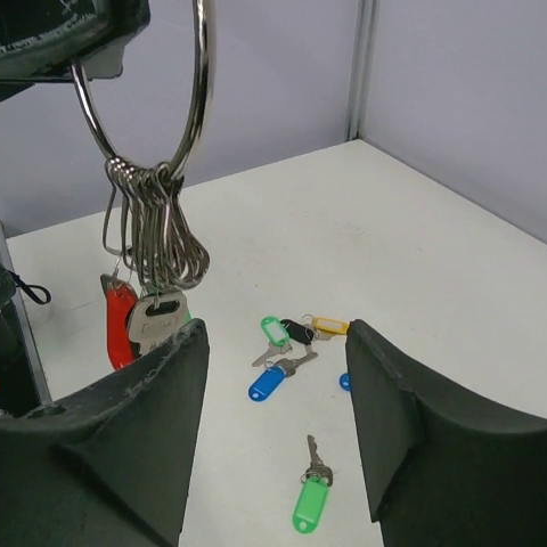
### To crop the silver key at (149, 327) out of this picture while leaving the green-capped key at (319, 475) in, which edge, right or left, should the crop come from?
left

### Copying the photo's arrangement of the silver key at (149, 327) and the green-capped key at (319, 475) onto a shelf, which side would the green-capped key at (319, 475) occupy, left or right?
right

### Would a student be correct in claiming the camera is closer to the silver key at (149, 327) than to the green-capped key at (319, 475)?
yes

